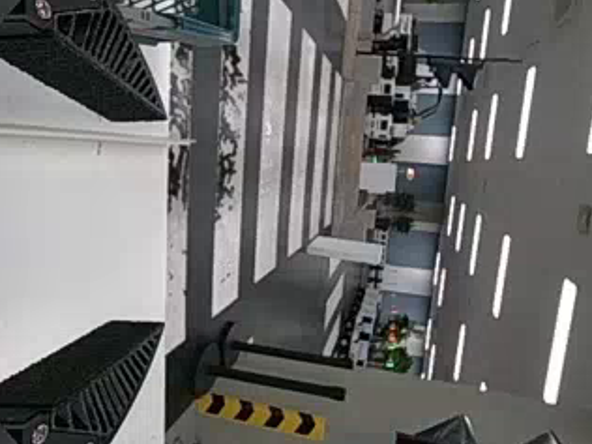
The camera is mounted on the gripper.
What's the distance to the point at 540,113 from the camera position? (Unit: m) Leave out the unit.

5.06

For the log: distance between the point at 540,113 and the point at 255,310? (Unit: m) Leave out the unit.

4.39

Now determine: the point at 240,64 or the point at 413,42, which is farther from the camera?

point at 413,42

